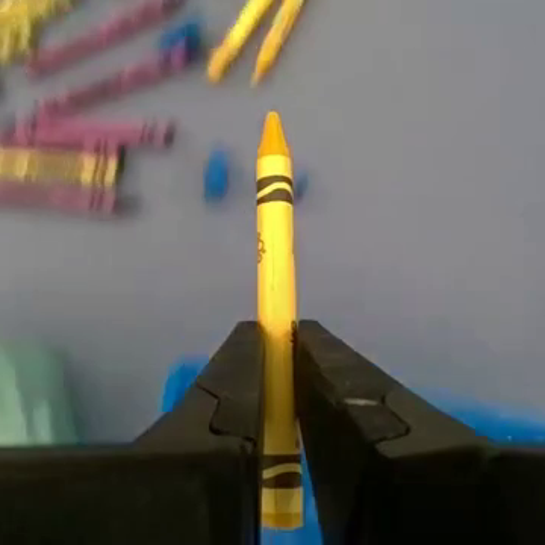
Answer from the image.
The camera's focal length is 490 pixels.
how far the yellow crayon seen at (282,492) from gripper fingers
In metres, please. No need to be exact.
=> Around 0.03 metres to the yellow crayon seen at (282,492).
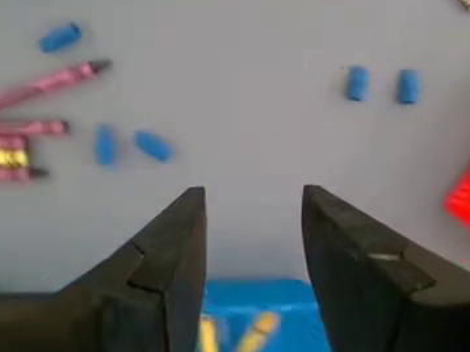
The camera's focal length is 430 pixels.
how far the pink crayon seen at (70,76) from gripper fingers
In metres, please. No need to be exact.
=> Around 0.19 metres to the pink crayon seen at (70,76).
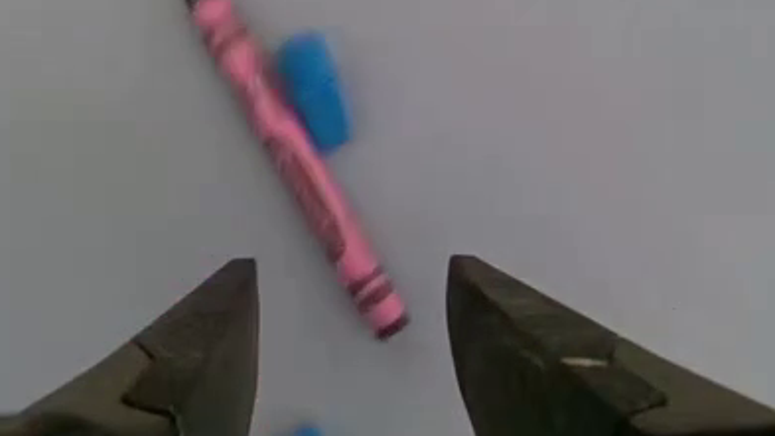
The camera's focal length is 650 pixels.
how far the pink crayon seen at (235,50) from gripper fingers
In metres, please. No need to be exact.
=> Around 0.06 metres to the pink crayon seen at (235,50).
